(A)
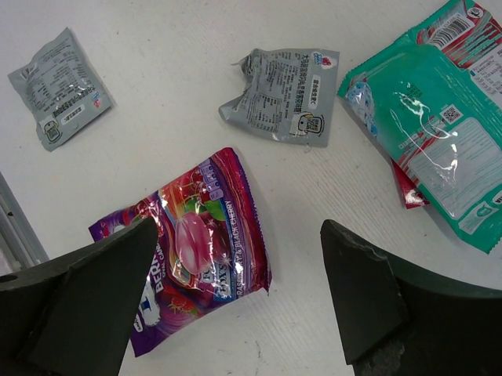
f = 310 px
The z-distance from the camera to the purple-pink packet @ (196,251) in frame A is twenty-six centimetres.
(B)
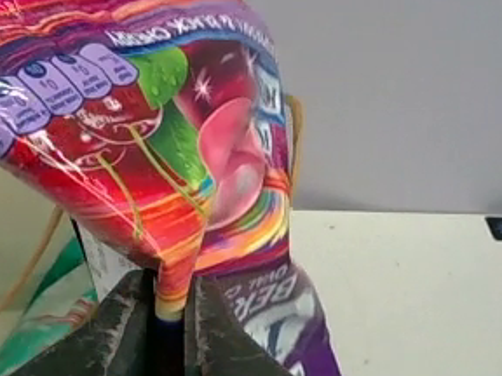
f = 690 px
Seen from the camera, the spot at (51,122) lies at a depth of twelve centimetres.
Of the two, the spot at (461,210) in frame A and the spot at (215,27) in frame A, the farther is the spot at (215,27) in frame A.
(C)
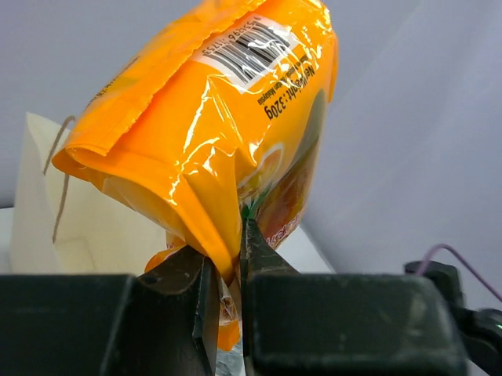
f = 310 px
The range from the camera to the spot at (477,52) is sixty-three centimetres.
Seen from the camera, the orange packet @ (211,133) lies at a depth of ten centimetres.
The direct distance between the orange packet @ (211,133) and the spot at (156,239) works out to thirty-three centimetres.
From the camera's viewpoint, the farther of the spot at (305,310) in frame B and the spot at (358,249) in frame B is the spot at (358,249) in frame B.
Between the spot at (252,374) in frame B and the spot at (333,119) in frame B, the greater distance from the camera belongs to the spot at (333,119) in frame B.
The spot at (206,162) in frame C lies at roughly nine centimetres from the camera.
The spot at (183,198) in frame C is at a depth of nine centimetres.
